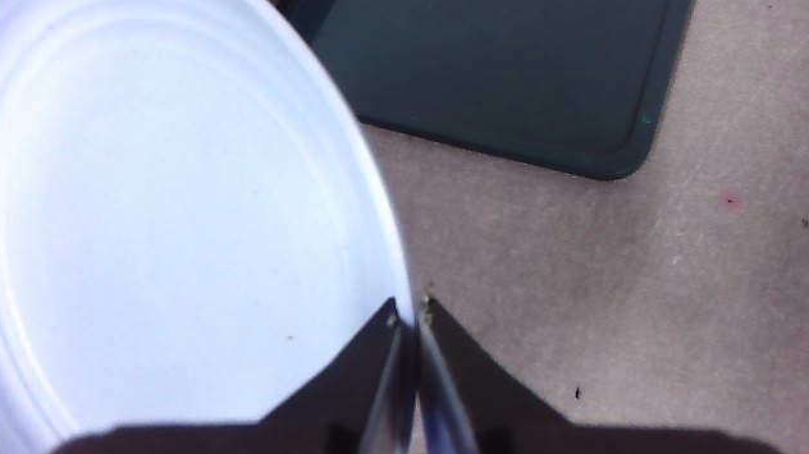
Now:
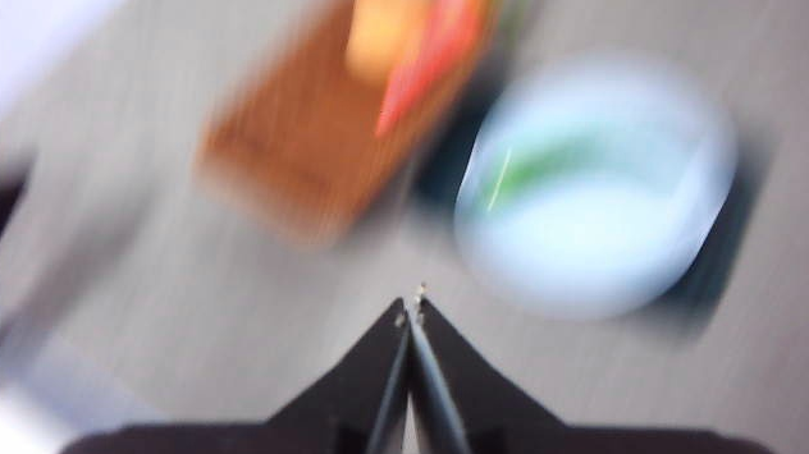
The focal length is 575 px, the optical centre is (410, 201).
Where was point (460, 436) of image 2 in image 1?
on the gripper
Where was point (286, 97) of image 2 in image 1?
out of view
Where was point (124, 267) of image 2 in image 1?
out of view
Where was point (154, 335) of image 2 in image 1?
out of view
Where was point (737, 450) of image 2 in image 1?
on the gripper
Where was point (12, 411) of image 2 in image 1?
out of view
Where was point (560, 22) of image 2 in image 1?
out of view
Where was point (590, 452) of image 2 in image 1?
on the gripper
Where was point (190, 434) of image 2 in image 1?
on the gripper
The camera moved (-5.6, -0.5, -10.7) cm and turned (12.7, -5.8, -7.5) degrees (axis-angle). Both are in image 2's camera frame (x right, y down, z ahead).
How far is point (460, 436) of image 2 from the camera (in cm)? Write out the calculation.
In image 1: it moves with the camera, so can't triangulate
Estimated depth ~ 7.8 cm
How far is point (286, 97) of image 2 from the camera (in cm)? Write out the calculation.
In image 1: out of view, so can't triangulate
Estimated depth ~ 60.6 cm
